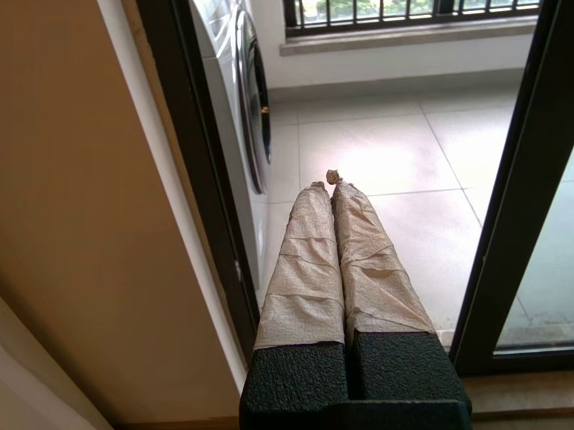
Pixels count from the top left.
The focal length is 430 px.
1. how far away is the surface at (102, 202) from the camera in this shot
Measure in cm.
Looks like 56.2 centimetres.
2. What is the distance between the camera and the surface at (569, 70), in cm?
The depth is 53.1 centimetres.
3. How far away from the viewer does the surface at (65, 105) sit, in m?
Estimated at 0.467 metres.
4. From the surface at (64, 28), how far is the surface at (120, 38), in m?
Close to 0.054 metres.
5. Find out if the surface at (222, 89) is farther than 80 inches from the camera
No.
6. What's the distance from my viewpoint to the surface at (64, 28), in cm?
41.3 centimetres or so.
